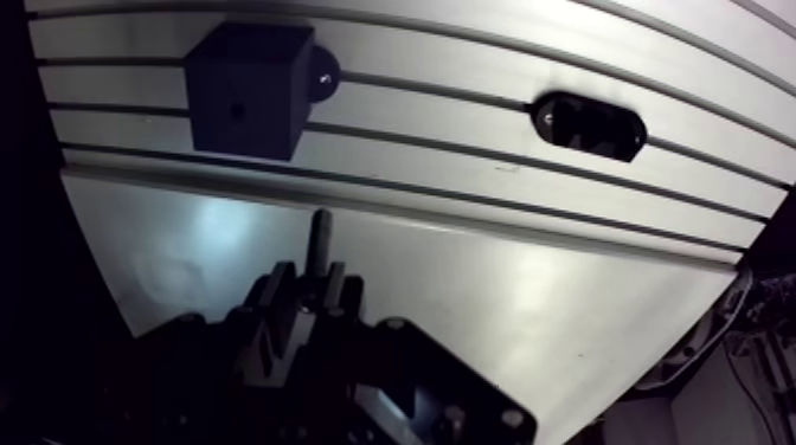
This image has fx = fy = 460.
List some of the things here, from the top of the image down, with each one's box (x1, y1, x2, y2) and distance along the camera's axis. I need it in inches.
dark square box: [185, 24, 314, 161]; 10.4 in
black oval bracket: [525, 91, 647, 162]; 12.9 in

